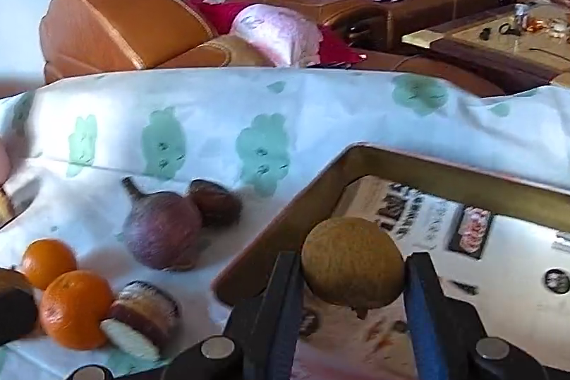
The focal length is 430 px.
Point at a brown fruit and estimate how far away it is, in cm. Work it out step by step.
Location: (350, 261)
Opposite edges: (304, 242), (403, 285)
Size in pixels = sqrt((403 - 304)^2 + (285 - 242)^2) = 108 px
Physical size: about 3.0 cm
Distance from the camera = focal length * physical size / size in pixels = 430 * 3.0 / 108 = 11.9 cm
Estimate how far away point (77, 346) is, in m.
0.178
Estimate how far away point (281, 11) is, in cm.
142.1
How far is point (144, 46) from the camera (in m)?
1.063
